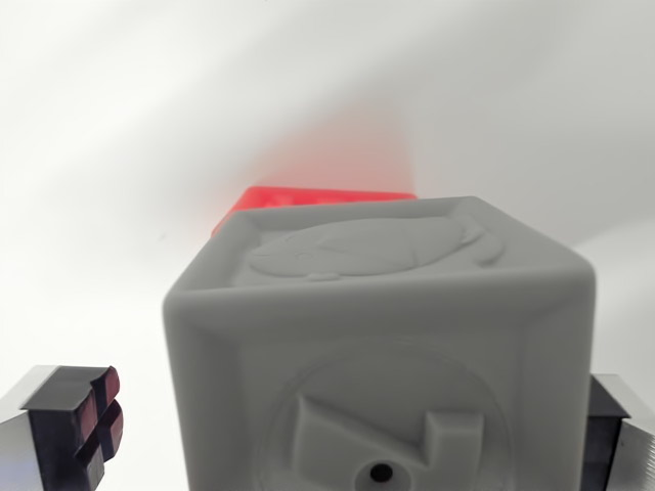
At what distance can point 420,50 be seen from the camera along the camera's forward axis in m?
0.153

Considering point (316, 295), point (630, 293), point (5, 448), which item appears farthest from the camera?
point (630, 293)

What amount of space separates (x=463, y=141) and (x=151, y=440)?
0.153m

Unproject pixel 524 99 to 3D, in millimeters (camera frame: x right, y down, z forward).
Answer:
(57, -44, 157)

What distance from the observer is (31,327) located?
0.181 m

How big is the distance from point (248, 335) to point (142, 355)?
13.5 cm

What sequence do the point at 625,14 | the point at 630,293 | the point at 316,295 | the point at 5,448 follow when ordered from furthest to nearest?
the point at 630,293 → the point at 625,14 → the point at 5,448 → the point at 316,295

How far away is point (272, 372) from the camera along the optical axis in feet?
0.219

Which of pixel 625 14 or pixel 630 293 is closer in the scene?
pixel 625 14

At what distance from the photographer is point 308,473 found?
0.071 meters

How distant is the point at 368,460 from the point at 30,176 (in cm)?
14.7

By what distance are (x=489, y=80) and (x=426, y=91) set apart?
0.019 metres

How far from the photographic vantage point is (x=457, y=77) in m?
0.155

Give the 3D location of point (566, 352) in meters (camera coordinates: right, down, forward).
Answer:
(0.029, 0.013, 0.066)

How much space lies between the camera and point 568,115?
0.519ft

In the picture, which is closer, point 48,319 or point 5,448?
point 5,448

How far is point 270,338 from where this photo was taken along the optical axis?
6.4 cm

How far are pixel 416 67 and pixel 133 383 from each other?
144 millimetres

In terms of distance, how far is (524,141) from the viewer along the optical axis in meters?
0.161

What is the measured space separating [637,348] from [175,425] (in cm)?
16.6

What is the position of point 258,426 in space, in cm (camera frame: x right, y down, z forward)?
(-1.0, 2.4, 6.8)

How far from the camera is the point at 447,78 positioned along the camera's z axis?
0.510ft

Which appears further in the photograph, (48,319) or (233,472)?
(48,319)
